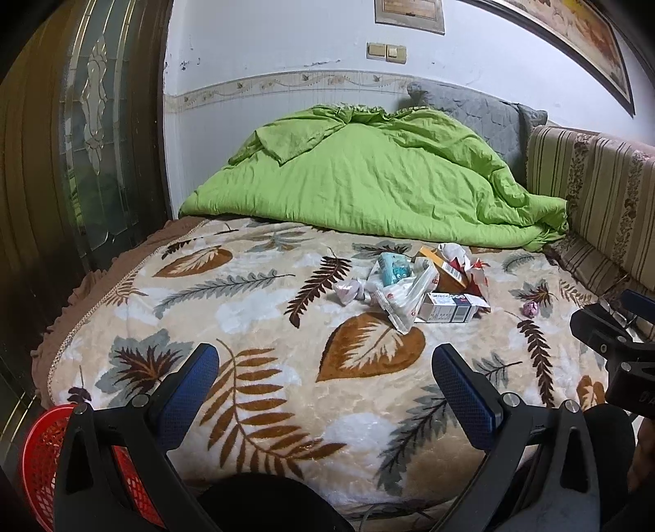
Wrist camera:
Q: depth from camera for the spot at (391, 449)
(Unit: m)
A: ~0.188 meters
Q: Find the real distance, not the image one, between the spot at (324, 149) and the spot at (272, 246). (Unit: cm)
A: ~36.0 centimeters
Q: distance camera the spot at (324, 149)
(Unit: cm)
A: ~70.6 centimeters
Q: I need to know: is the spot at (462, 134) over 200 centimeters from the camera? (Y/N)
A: N
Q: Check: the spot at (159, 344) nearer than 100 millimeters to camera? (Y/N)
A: N
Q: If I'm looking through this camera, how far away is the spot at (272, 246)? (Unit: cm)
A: ~57.3 centimeters
